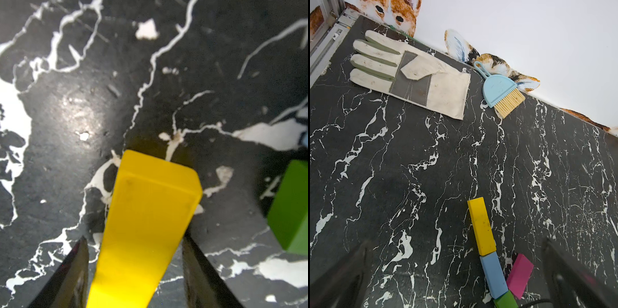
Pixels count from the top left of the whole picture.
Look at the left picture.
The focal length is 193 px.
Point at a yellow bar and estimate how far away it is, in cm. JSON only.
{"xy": [146, 217], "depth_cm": 7.0}
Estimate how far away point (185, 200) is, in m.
0.065
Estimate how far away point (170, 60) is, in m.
0.062
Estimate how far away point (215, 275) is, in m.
0.070
